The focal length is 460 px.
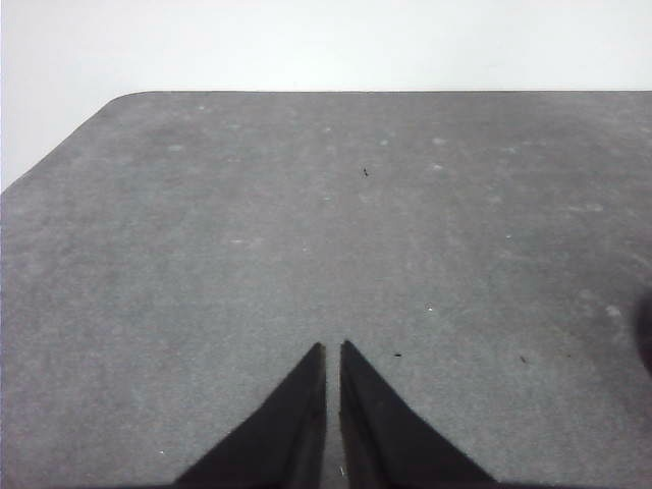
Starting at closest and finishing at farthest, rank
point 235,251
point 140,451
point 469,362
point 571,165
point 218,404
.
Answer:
point 140,451
point 218,404
point 469,362
point 235,251
point 571,165

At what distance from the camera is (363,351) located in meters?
0.274

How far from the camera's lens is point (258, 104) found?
0.651 m

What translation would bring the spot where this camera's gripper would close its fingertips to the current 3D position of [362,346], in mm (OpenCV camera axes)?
(16, 32, 155)

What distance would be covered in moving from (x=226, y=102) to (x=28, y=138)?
329 mm

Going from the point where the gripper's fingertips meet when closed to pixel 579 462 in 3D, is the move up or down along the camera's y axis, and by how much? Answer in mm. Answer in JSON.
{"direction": "down", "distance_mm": 73}

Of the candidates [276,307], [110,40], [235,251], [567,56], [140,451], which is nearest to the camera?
[140,451]

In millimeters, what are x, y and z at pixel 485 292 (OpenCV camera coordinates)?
(105, 33, 320)

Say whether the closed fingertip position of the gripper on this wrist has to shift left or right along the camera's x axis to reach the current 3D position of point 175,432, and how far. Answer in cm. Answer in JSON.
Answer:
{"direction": "left", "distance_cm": 7.9}

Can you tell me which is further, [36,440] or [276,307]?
[276,307]

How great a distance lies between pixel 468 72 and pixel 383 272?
0.485 metres

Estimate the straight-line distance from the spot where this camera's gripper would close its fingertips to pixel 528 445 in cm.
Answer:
15.5

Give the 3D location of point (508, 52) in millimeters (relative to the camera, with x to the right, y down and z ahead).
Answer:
(257, -284, 684)

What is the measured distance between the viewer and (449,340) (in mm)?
283

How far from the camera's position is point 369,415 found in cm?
8.4

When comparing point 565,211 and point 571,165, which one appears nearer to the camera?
point 565,211

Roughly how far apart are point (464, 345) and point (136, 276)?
0.229 meters

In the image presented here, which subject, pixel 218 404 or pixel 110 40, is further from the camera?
pixel 110 40

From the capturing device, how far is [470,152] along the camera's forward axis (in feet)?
1.712

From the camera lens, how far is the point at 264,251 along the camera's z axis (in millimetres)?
358

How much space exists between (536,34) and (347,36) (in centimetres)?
27.2

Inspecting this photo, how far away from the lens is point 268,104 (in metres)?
0.651

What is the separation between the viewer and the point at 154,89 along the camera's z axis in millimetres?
690

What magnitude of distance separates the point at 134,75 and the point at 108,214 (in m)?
0.365

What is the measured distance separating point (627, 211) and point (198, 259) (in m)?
0.372

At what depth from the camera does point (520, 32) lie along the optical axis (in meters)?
0.668

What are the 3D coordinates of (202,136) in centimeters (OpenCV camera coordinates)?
(-15.8, -13.1, 55.5)
